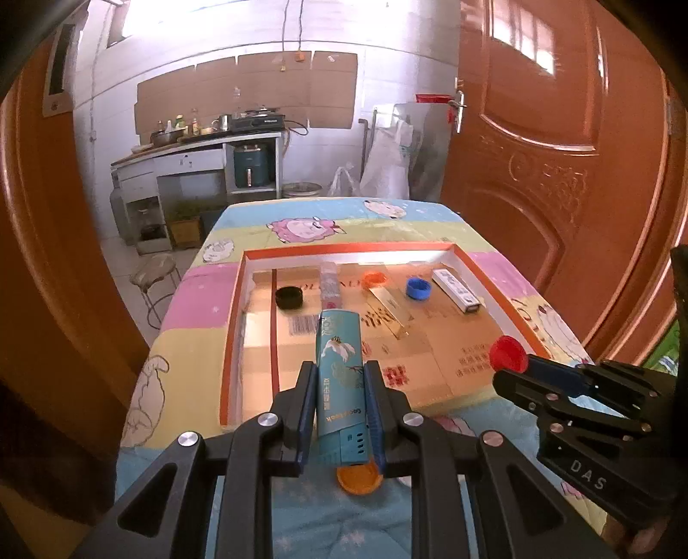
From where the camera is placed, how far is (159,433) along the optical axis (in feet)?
0.510

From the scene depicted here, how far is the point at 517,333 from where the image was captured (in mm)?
248

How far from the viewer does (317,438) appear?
0.103 m

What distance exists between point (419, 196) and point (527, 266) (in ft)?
3.485

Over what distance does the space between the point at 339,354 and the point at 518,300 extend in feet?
1.073

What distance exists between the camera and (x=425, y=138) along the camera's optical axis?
1383 mm

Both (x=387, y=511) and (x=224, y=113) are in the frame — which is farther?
(x=224, y=113)

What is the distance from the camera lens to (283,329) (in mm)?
249

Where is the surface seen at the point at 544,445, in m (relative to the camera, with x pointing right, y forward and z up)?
(0.088, 0.076, -0.063)

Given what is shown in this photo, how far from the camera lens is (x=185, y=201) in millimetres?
1617

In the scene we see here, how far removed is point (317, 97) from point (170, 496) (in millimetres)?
2159

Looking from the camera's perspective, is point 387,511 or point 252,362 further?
point 252,362

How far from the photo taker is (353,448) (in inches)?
3.81

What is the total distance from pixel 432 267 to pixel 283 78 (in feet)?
6.449

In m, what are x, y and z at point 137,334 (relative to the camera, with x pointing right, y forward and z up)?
(-0.208, 0.209, -0.035)

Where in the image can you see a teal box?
[338, 366]

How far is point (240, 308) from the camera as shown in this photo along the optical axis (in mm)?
260

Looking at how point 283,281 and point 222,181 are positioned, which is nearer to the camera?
point 283,281
